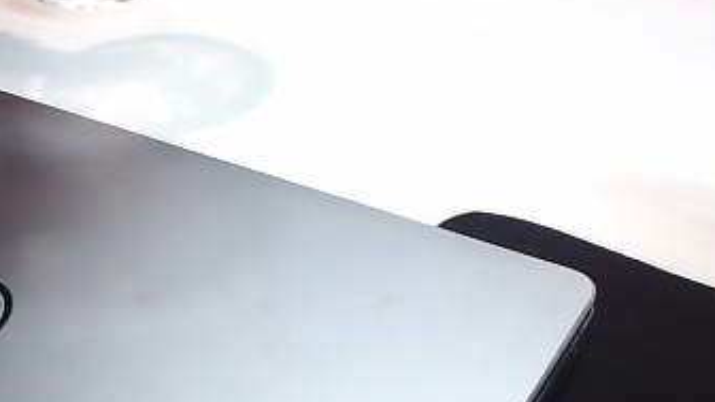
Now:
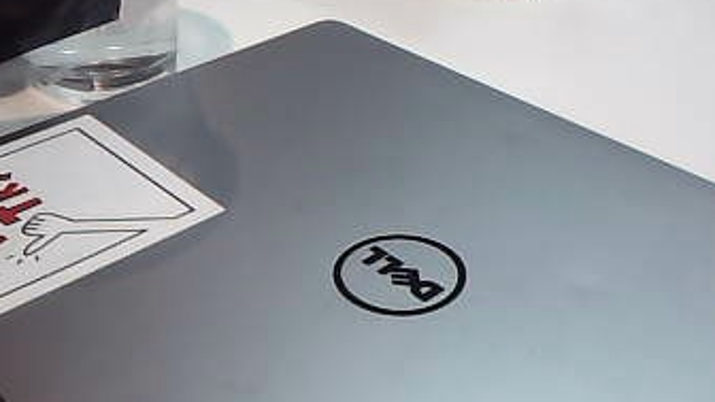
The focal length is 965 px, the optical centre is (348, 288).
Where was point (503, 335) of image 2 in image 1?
[46, 360]
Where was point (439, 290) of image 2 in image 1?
out of view
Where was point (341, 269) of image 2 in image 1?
out of view
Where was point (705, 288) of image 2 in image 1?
[248, 276]
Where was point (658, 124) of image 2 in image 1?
[236, 122]
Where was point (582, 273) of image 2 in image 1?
[132, 282]
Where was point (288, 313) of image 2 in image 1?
out of view
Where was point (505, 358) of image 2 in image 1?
[46, 383]
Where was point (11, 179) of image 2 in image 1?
out of view
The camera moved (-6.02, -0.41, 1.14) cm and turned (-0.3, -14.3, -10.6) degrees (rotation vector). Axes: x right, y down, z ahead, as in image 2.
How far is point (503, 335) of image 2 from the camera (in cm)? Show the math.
In image 1: (46, 360)
Lens distortion: small
With the camera's turn undone = (46, 360) rotated by (0.3, 14.3, 10.6) degrees = (288, 319)
Parallax in x = 288 − 503 = -215 px
Pixels from centre = 288 − 348 = -60 px
Depth = (focal length × move right − pixels from centre × move ahead) / parallax = (965 × (-6.02) − (-60) × 1.14) / (-215) = (-5809.3 − (-68.4)) / (-215) = -5740.9 / (-215) = 26.7 cm
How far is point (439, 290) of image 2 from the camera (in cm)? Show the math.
In image 1: out of view, so can't triangulate
Estimated depth ≈ 28.5 cm
